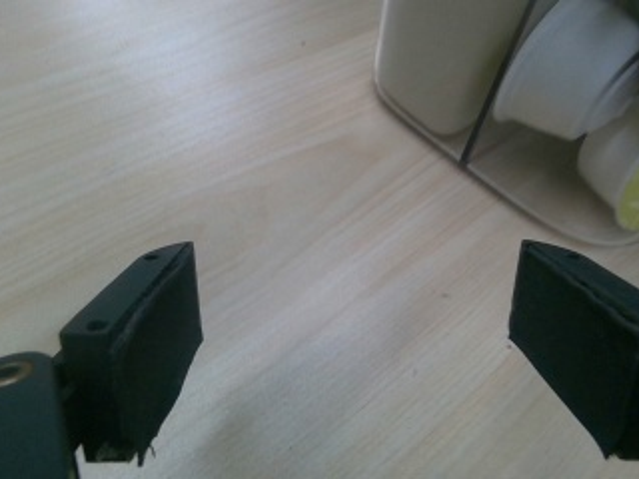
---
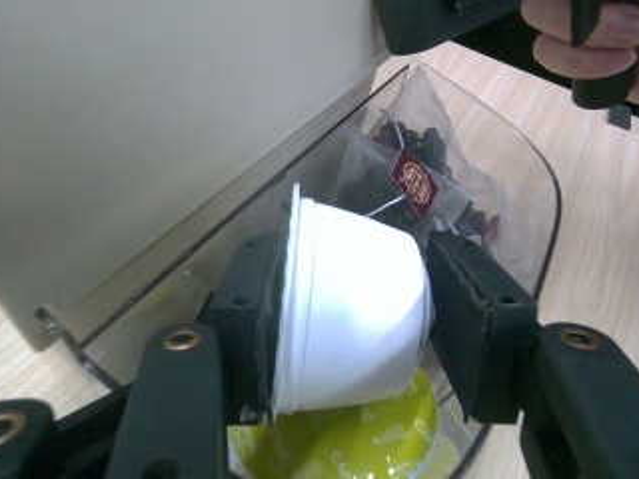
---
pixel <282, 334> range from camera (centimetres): 7.6
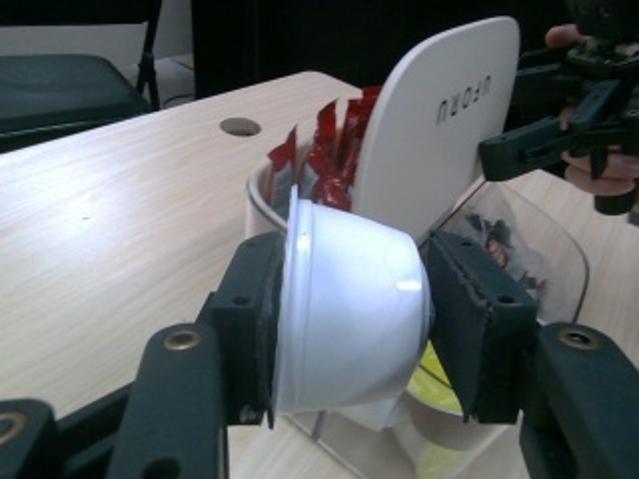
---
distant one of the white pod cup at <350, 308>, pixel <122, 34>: pixel <122, 34>
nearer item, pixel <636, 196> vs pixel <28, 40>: pixel <636, 196>
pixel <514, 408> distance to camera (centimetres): 7.5
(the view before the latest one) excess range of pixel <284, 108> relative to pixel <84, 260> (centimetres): 3.1
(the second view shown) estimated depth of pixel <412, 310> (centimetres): 8.4
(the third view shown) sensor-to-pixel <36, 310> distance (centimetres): 28.9
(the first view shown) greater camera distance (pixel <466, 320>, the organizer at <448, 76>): organizer at <448, 76>
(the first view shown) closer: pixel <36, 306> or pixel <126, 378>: pixel <126, 378>
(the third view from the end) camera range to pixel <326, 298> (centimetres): 15.7
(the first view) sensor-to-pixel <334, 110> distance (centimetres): 21.5
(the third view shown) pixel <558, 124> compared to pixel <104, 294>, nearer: pixel <558, 124>
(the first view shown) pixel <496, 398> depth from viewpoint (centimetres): 13.9
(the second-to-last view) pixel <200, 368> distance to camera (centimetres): 6.0
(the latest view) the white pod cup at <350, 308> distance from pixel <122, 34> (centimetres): 204.4
